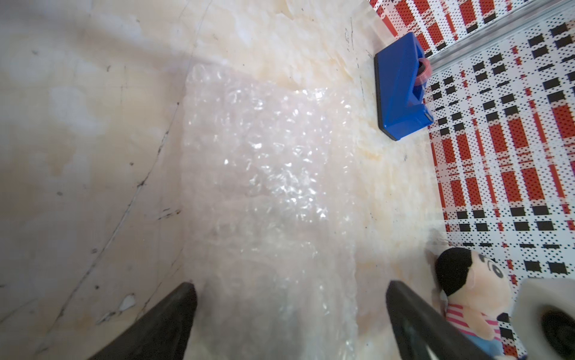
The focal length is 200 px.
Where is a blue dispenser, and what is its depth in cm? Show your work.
Position in the image: (404, 115)
Edge pixels: (394, 41), (407, 134)
Span in the image = sqrt((407 - 394)**2 + (134 - 41)**2) = 94 px
True span ~ 15.6 cm
Depth = focal length * true span / span in the image = 200 * 15.6 / 94 = 33.2 cm
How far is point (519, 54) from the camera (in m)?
0.50
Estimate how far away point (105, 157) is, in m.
0.10
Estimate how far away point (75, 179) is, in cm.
9.5
